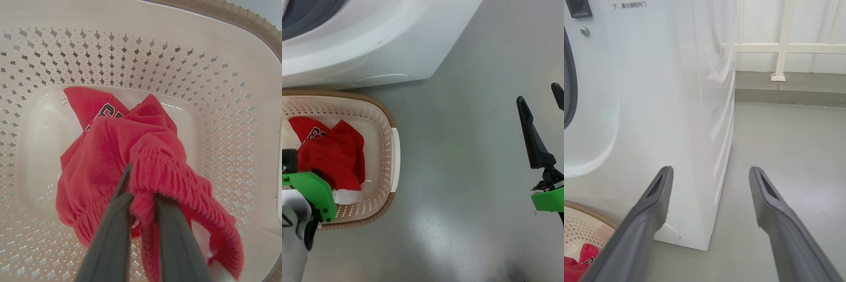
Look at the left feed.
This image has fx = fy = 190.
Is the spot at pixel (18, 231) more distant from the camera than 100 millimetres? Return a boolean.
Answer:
true
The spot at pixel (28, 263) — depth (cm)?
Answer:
18.7 centimetres
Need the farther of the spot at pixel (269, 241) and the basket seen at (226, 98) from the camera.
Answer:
the basket seen at (226, 98)
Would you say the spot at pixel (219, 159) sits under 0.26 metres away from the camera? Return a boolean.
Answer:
true
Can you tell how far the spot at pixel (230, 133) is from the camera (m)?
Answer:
0.180 metres
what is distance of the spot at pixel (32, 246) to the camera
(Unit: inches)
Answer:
8.1 inches
